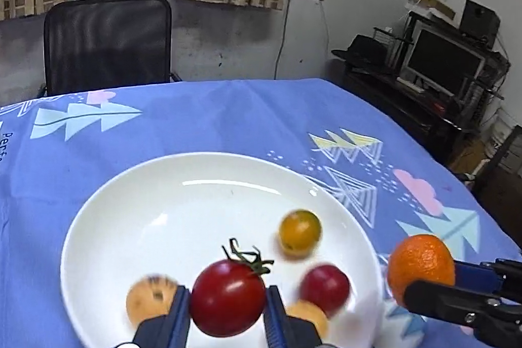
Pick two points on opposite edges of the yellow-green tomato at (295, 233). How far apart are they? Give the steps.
Actual size ≈ 3.7 cm
Edges: (279, 226), (317, 244)
Size in the image = sqrt((317 - 279)^2 + (244 - 226)^2) = 42 px
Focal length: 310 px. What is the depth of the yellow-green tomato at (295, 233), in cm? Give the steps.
Distance = focal length * actual size / size in the image = 310 * 3.7 / 42 = 27.3 cm
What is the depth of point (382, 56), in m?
1.244
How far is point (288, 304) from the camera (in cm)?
24.0
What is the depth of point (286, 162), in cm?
38.9
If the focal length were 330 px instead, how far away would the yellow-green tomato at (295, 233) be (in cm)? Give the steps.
Distance = focal length * actual size / size in the image = 330 * 3.7 / 42 = 29.1 cm
